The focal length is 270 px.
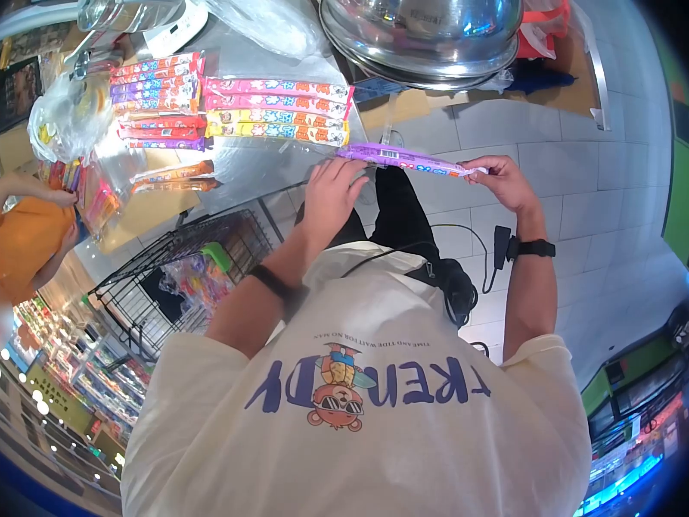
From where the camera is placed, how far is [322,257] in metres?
0.539

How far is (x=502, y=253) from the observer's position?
39.4cm

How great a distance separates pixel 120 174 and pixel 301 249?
611 millimetres

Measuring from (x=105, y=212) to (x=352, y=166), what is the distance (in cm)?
81.4

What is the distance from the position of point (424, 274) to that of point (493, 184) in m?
0.206

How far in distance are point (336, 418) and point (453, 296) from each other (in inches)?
14.13

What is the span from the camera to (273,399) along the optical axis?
21.5 centimetres

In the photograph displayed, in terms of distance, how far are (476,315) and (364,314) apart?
6.424 ft

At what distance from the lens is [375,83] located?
436mm

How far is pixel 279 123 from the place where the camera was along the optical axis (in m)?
0.410

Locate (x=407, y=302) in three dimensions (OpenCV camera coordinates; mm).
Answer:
(90, 62, 365)

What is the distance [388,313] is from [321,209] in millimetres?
185

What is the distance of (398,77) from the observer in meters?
0.314

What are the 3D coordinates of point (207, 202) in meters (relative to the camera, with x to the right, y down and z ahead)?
(-0.317, -0.132, 0.550)

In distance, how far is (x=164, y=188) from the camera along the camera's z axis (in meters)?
0.518

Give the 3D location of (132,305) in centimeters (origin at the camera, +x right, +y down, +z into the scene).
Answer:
(-96.9, 21.8, 91.3)

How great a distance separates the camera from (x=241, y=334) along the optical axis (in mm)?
307

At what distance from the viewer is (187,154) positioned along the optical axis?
0.487 m
